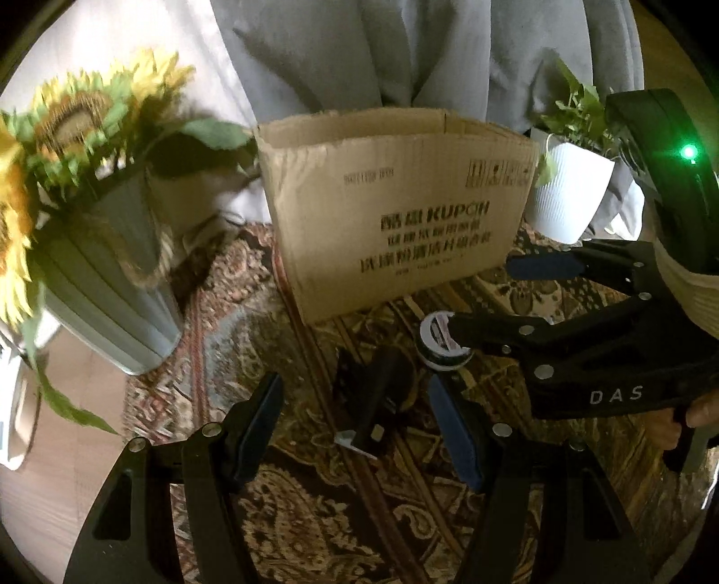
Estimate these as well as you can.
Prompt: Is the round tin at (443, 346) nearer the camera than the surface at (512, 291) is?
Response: Yes

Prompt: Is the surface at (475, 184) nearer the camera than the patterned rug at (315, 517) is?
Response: No

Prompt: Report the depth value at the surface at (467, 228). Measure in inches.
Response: Approx. 8.4in

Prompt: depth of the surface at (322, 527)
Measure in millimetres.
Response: Approx. 124mm

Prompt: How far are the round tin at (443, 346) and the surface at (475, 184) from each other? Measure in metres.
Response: Approx. 0.125m

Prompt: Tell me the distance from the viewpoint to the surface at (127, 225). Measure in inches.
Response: Approx. 5.2in

